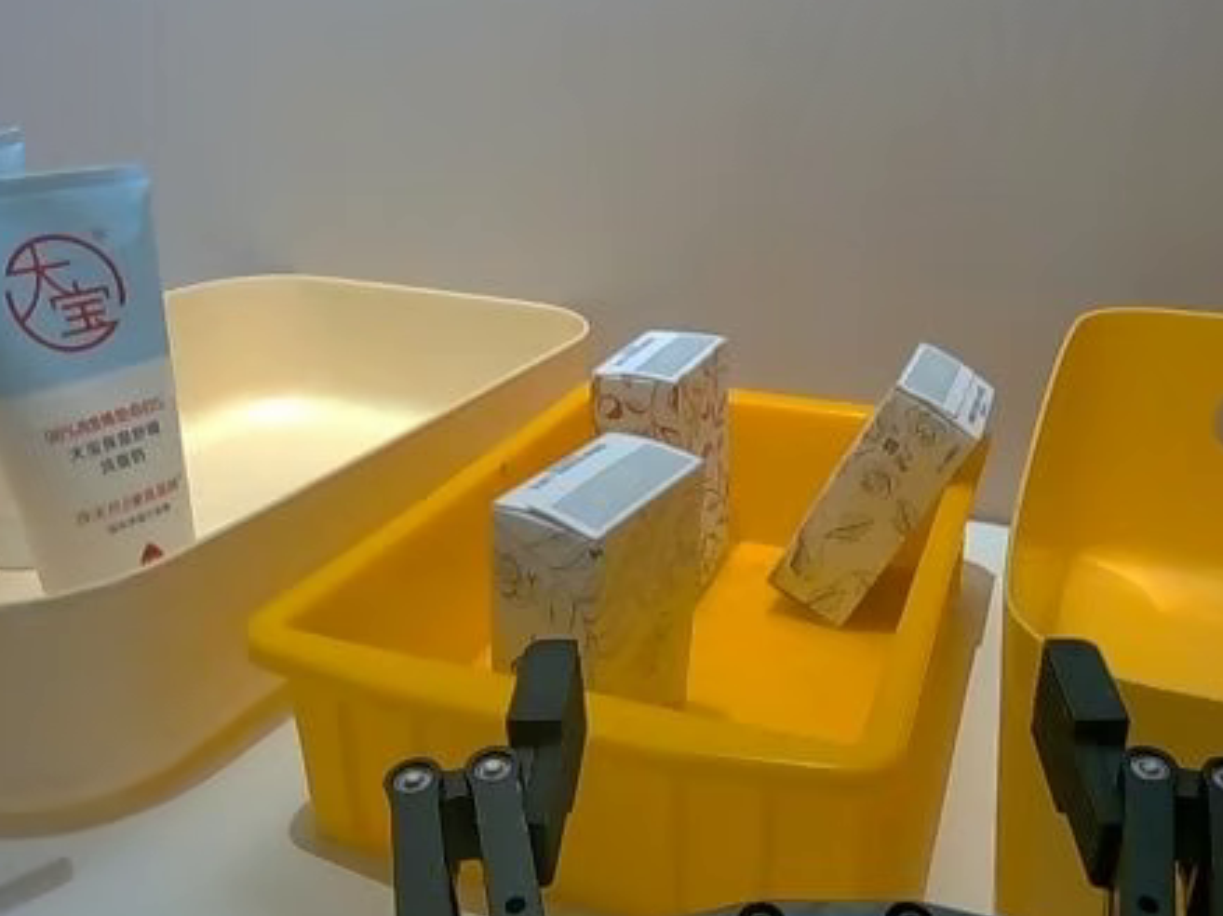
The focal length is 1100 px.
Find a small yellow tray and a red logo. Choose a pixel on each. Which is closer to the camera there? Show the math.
Small yellow tray: at (791, 783), depth ≈ 24.6 cm
Red logo: at (65, 289), depth ≈ 35.6 cm
Compare the depths: 24.6 < 35.6
Closer: small yellow tray
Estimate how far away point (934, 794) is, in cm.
33.6
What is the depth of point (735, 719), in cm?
38.1
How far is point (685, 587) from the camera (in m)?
0.34
